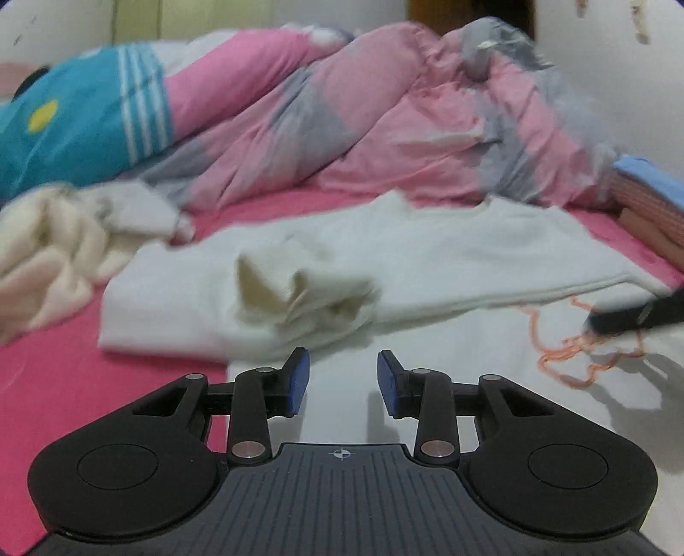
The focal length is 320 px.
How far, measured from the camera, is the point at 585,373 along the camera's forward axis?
0.167 meters

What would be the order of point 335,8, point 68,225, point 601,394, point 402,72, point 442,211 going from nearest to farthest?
point 601,394 → point 68,225 → point 442,211 → point 402,72 → point 335,8

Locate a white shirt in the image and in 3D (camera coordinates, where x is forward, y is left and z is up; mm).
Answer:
(428, 265), at (272, -75, 11)

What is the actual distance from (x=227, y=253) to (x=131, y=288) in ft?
0.377

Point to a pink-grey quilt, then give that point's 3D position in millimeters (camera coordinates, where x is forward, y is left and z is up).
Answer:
[364,128], at (497, -38, 251)

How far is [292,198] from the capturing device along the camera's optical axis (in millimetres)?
445

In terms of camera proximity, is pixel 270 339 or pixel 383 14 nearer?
pixel 270 339

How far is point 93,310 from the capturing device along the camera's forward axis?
228mm

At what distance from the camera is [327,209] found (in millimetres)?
422

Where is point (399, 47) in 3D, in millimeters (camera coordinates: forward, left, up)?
(522, -118, 471)

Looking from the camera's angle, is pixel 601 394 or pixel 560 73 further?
pixel 560 73

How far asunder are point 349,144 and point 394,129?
85 mm

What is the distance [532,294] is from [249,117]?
45.3 cm

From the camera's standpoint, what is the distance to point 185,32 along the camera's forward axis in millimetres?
1318

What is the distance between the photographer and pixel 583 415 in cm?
13.9

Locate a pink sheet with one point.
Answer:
[51,385]

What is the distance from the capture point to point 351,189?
1.578ft

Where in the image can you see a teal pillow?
(86,124)

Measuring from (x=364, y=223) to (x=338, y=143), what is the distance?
0.212m

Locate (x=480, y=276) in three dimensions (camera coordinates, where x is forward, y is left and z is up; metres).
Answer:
(0.260, -0.121, 0.002)

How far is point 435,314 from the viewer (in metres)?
0.226
